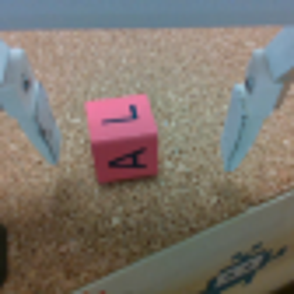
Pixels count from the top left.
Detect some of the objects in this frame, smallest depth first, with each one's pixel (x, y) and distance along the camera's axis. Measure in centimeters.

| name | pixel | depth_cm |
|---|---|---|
| pink letter cube | [124, 131] | 19.0 |
| white printed box | [250, 253] | 25.8 |

